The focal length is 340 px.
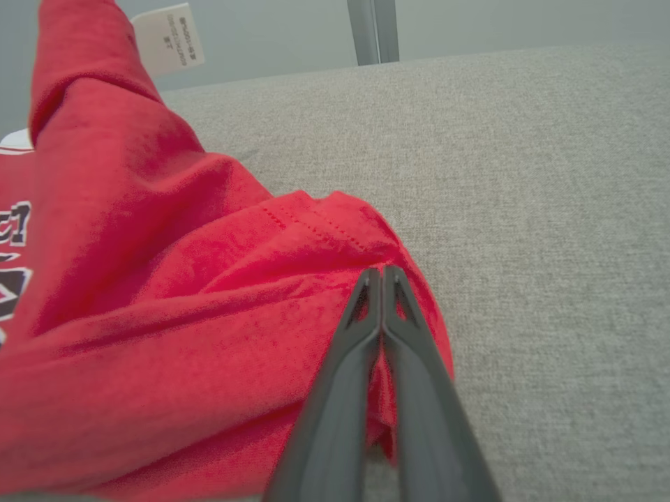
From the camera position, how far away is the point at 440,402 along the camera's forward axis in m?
0.060

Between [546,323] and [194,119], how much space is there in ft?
0.879

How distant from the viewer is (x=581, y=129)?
17.2 centimetres

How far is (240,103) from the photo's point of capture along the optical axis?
0.278 meters

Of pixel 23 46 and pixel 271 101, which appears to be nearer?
pixel 271 101

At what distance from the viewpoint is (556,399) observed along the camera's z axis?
0.096m

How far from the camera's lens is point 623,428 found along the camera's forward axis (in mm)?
88

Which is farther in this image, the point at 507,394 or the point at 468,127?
the point at 468,127

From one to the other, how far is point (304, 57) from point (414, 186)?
1.787 ft

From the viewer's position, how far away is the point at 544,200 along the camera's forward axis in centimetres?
14.5

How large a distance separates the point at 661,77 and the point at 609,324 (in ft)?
0.671

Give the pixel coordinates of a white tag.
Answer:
(167, 38)

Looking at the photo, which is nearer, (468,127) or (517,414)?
(517,414)

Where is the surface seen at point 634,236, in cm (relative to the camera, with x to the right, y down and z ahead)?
(11.8, -0.6, 12.4)

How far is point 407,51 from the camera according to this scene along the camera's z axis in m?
0.579

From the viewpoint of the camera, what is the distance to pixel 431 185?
0.164 m

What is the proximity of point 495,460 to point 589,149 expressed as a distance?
154 mm

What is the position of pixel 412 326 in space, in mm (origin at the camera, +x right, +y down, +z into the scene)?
(18, 17, 77)
